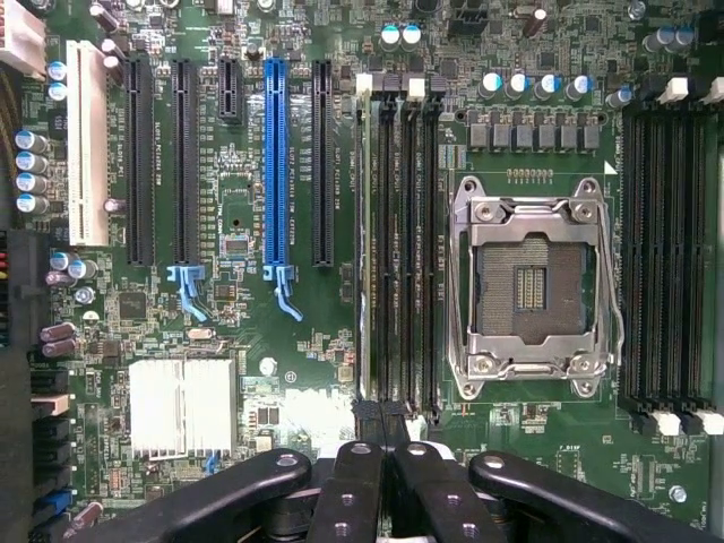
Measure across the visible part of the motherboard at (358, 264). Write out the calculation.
Actual size ≈ 31.0 cm
Edges: (41, 264), (715, 264)
Size in the image = 715 - 41 = 674 px
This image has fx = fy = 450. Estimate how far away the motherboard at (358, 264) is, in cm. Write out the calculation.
Distance = focal length * actual size / size in the image = 450 * 31.0 / 674 = 20.7 cm
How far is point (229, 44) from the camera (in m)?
0.20
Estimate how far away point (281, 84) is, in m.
0.19
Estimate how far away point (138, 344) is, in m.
0.20
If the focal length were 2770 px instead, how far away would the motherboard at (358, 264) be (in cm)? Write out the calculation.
Distance = focal length * actual size / size in the image = 2770 * 31.0 / 674 = 127.4 cm
